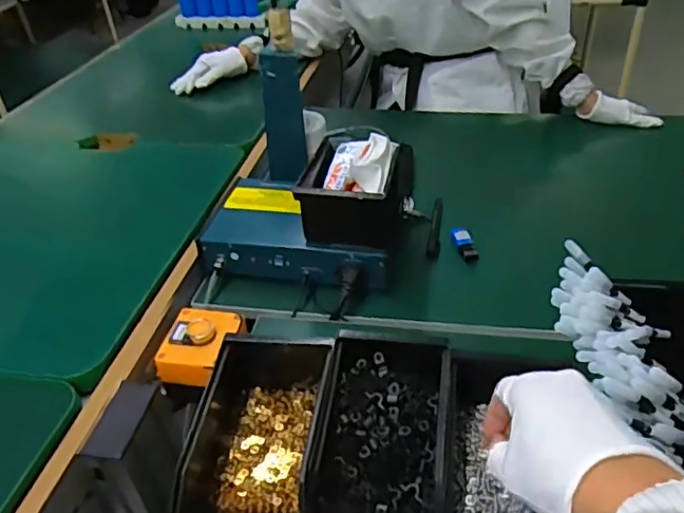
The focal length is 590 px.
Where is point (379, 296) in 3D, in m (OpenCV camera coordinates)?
(0.044, 0.046, 0.690)

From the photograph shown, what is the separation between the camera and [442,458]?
443 mm

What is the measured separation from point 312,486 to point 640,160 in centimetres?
86.9

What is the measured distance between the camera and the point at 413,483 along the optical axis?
1.520 ft

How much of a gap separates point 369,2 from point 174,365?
83.5 centimetres

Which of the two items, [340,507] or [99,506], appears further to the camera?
[99,506]

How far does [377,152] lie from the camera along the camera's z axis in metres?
0.720

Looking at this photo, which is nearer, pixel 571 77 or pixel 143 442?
pixel 143 442

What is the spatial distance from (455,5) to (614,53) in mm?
1507

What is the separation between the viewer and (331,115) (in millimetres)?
1228

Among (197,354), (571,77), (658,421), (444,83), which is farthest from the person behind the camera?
(444,83)

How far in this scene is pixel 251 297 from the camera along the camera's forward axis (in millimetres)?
730

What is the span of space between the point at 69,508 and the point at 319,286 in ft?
1.108

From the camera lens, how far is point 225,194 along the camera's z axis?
79.4 centimetres

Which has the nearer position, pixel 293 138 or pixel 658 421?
pixel 658 421

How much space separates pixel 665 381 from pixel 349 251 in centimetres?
36.3

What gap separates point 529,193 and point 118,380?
2.806 feet

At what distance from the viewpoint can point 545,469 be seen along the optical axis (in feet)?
1.091

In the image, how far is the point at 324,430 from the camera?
469 mm

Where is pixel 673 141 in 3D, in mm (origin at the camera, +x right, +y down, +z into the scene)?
(565, -195, 991)

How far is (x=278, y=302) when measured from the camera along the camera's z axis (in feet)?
2.403

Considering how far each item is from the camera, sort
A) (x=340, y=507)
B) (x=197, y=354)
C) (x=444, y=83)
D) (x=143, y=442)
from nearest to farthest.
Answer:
(x=340, y=507) → (x=143, y=442) → (x=197, y=354) → (x=444, y=83)

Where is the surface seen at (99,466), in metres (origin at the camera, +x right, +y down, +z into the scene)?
(-0.207, 0.179, 0.516)
